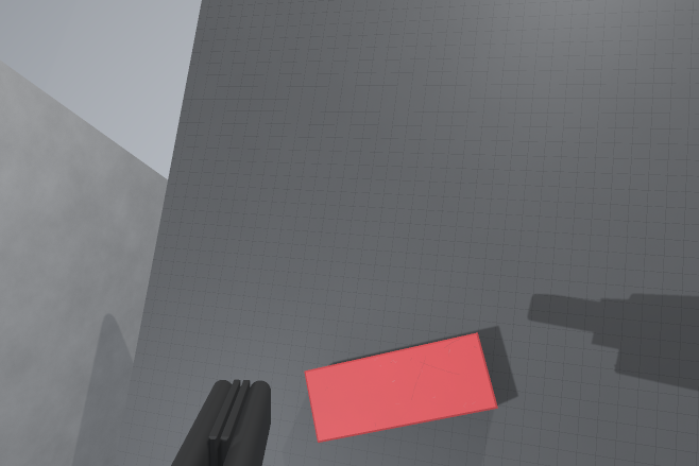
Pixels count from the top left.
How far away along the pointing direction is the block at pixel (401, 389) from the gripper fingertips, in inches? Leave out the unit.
6.5
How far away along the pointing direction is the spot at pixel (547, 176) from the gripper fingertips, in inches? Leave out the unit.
8.6
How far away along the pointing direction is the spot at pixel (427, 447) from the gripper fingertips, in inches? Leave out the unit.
6.9
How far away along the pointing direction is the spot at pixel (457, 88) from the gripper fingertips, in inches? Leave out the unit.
10.1
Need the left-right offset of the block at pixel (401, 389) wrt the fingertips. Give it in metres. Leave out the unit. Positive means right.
+0.066
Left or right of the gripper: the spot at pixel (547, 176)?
right
